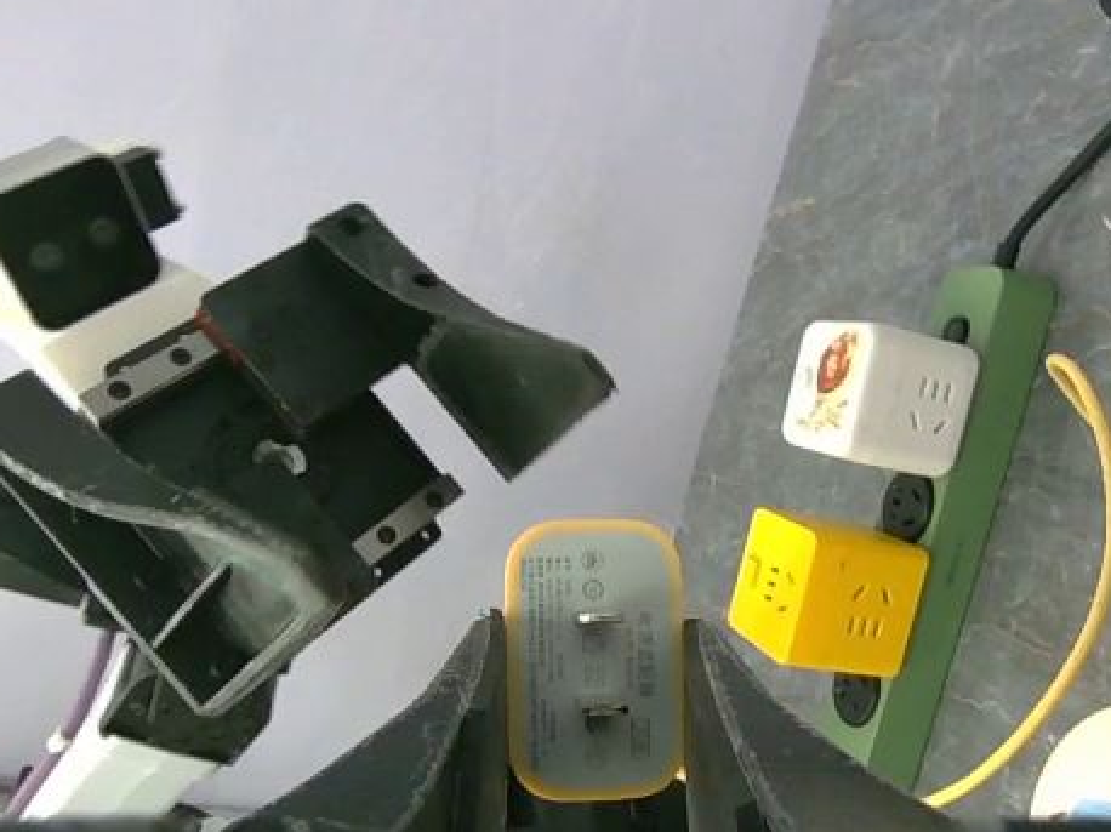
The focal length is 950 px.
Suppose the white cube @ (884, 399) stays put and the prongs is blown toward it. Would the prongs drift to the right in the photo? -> yes
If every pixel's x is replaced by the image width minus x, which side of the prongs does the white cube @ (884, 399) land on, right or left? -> left
